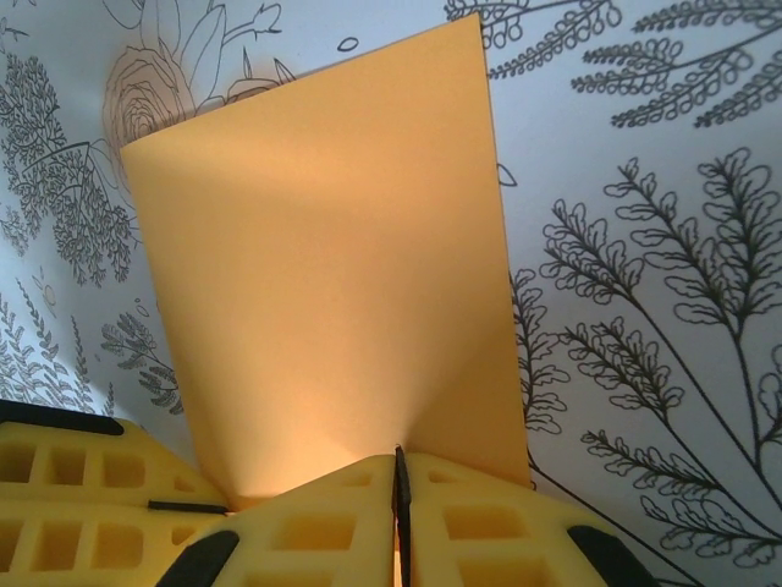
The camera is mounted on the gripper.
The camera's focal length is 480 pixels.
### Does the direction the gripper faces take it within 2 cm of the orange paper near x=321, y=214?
No.

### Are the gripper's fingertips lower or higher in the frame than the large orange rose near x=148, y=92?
Lower.

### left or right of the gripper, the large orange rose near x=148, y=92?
left

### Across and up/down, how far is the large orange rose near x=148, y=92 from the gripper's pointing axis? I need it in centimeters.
left: 6.0, up: 6.7

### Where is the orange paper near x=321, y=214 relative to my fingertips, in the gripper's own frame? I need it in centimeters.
left: 1.5, up: 4.7, forward: 2.0

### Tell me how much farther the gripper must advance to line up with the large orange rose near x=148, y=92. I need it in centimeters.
5.5

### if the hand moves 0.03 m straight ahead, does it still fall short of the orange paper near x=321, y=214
No.

